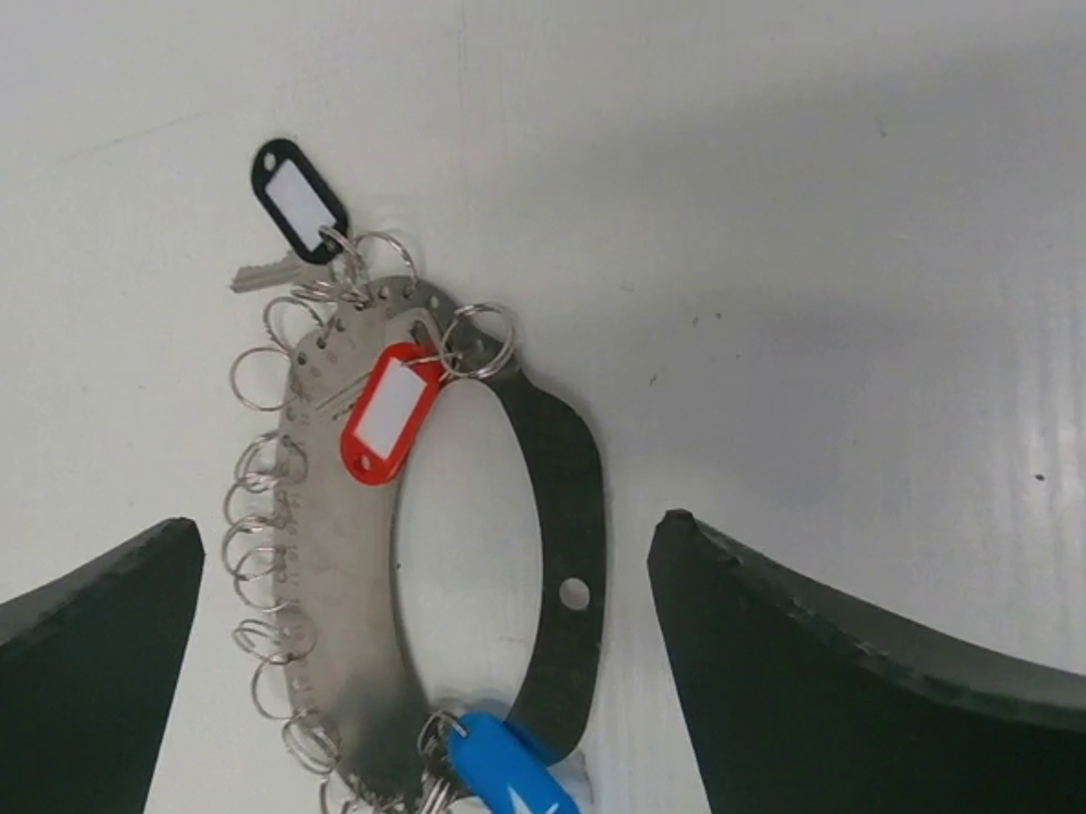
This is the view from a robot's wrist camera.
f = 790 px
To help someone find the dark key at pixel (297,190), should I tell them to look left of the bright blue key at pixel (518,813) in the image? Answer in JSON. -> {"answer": "yes"}
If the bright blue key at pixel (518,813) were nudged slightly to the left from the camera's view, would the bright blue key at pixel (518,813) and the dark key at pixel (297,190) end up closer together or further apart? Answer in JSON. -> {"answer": "closer together"}
